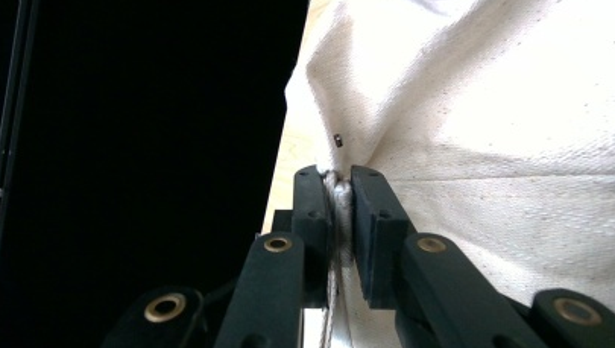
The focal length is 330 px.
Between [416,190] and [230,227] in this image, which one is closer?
[416,190]

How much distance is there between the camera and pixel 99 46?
0.923 metres

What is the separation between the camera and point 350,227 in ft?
0.309

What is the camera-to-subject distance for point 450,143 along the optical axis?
0.550 feet

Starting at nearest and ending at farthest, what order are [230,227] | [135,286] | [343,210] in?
[343,210] < [135,286] < [230,227]

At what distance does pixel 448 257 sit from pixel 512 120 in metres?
0.121

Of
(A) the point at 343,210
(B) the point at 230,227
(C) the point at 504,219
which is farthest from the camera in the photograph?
(B) the point at 230,227

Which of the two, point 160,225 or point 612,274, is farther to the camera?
point 160,225

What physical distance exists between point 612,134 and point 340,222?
115 millimetres

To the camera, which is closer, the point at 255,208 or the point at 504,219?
the point at 504,219

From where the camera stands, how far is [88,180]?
3.208ft

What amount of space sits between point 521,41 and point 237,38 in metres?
1.154

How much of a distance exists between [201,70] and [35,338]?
0.965m

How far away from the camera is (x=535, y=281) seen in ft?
0.501

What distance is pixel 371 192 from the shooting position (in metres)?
0.087

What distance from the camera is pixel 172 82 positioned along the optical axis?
1.063m

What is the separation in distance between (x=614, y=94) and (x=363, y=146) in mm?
97

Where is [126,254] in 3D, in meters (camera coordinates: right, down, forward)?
(-0.600, 0.268, 1.093)

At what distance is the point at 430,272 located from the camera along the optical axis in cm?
6.2

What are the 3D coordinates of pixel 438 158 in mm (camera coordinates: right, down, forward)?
(68, -8, 171)

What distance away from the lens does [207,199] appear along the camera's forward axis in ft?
4.024

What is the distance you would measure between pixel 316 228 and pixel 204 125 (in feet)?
3.783

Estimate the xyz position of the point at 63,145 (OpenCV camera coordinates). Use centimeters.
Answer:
(-68.7, -8.1, 92.1)
